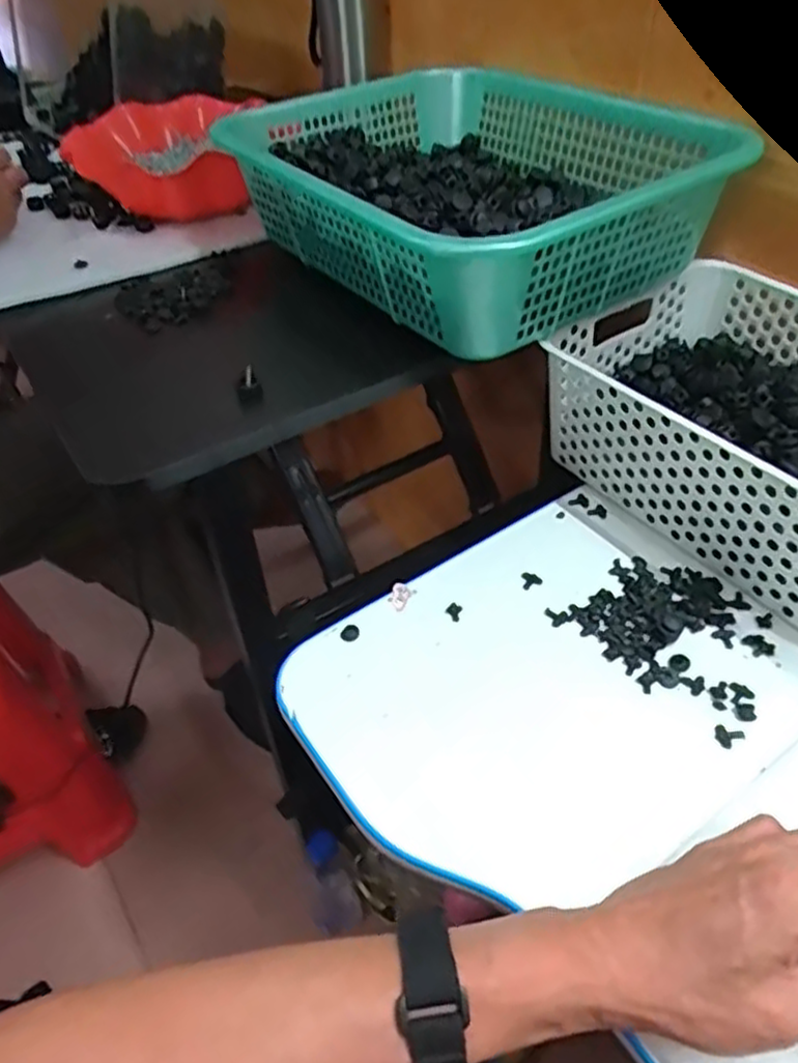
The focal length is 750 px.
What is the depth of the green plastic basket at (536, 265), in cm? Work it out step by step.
Endpoints: (210, 130), (703, 238)
Actual size ≈ 42.0 cm
Apparent size = √((703 - 210)² + (238 - 130)²) = 505 px
Depth = focal length × actual size / apparent size = 750 × 42.0 / 505 = 62.4 cm
